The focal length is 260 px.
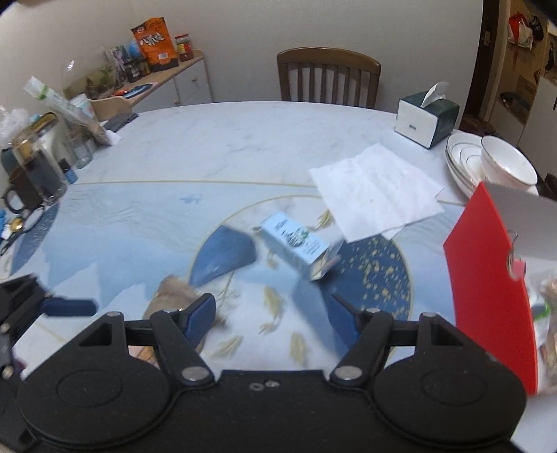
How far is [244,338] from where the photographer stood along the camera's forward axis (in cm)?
23.7

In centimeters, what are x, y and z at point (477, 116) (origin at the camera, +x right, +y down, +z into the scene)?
(237.8, -141.4, 206.9)

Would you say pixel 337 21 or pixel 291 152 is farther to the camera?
pixel 337 21

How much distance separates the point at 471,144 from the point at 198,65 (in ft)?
3.706

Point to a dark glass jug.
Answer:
[38,174]

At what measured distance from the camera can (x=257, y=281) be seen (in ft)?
0.903

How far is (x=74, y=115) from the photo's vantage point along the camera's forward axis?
0.412 m

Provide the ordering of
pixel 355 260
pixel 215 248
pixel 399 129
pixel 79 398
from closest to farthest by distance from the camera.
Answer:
1. pixel 79 398
2. pixel 355 260
3. pixel 215 248
4. pixel 399 129

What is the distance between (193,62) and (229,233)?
1024mm

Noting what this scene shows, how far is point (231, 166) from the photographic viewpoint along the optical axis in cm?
40.7

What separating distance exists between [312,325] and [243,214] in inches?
6.66

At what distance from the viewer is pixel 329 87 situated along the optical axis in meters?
1.032

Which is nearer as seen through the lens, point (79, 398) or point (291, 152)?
point (79, 398)

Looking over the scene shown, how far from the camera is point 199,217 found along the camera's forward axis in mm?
340

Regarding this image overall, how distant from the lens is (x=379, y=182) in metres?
0.354

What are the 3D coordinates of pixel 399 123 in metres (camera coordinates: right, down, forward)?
(0.249, -0.226, 0.432)

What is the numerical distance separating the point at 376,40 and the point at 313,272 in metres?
1.120

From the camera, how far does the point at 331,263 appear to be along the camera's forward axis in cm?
26.9
